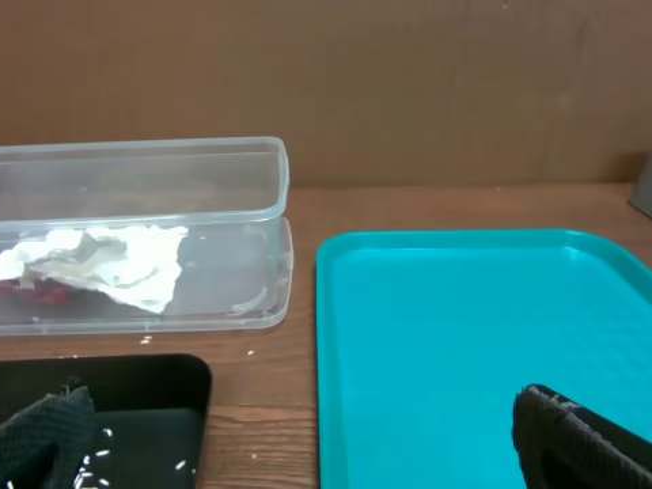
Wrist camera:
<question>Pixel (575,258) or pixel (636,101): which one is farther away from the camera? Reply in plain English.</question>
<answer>It's pixel (636,101).</answer>
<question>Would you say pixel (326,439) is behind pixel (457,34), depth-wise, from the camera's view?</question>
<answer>no</answer>
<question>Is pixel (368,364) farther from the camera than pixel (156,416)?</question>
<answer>yes</answer>
